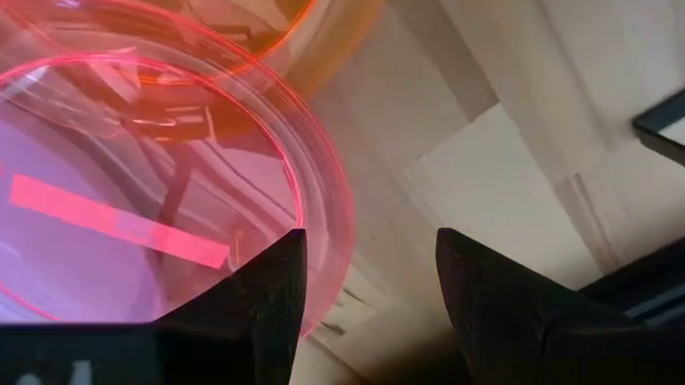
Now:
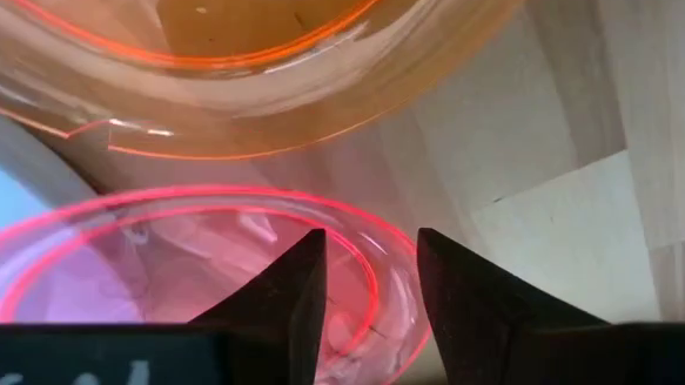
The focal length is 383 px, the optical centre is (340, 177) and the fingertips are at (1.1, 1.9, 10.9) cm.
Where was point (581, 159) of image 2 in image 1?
[469, 115]
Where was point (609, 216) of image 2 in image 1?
[508, 160]
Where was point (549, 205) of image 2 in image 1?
[460, 155]
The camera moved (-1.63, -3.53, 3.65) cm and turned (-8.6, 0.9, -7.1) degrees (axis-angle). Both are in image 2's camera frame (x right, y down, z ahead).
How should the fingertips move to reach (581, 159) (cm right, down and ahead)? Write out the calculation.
In image 1: (469, 115)
Lens distortion: small
With the camera's turn undone = (469, 115) rotated by (8.6, -0.9, 7.1) degrees = (477, 72)
Parallax in x = 477 - 581 = -104 px
Pixels from centre = 477 - 340 = 137 px
Depth = (focal length × move right - pixels from centre × move ahead) / parallax = (383 × (-1.63) - 137 × 3.65) / (-104) = (-624.29 - 500.05) / (-104) = -1124.34 / (-104) = 10.8 cm
Right of the camera = (x - centre x) × depth / focal length = (581 - 340) × 10.8 / 383 = 6.8 cm
Down from the camera = (y - centre y) × depth / focal length = (159 - 177) × 10.8 / 383 = -0.5 cm
From the fingertips = (right, down, depth) - fingertips = (6.8, -0.5, 10.8) - (1.1, 1.9, 10.9) = (5.7, -2.4, -0.1) cm
Would closing now pinch that exact spot? no
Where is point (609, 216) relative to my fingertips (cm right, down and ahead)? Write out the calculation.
In image 1: (508, 160)
Lens distortion: small
With the camera's turn undone = (508, 160) rotated by (8.6, -0.9, 7.1) degrees = (508, 123)
Parallax in x = 508 - 609 = -101 px
Pixels from centre = 508 - 340 = 168 px
Depth = (focal length × move right - pixels from centre × move ahead) / parallax = (383 × (-1.63) - 168 × 3.65) / (-101) = (-624.29 - 613.2) / (-101) = -1237.49 / (-101) = 12.3 cm
Right of the camera ≈ 8.8 cm
Down from the camera ≈ 1.3 cm
From the fingertips = (right, down, depth) - fingertips = (8.8, 1.3, 12.3) - (1.1, 1.9, 10.9) = (7.7, -0.6, 1.4) cm
Would closing now pinch that exact spot? no
